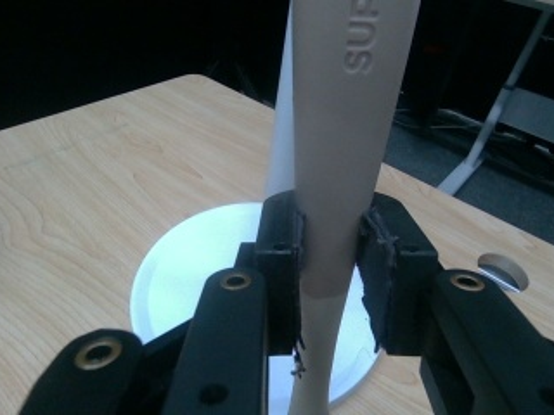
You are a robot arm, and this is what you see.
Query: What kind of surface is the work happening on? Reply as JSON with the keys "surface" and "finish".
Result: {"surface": "table", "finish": "light wood grain"}
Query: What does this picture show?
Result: A black two-jaw gripper is holding a pale, upright object with raised lettering above a round white item on a wooden-looking table.
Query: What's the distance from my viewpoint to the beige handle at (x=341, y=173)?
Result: 3.2 inches
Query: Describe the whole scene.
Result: The view looks between two black gripper jaws that are closed on a pale, long object standing upright. Behind it, a round white item lies on a light wood-grain table with a round hole near one edge. Beyond the table are a dark background, some carpeted floor and part of another piece of furniture with a pale metal leg.
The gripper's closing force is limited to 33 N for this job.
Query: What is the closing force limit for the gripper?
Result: The gripper's closing force limit is 33 N.
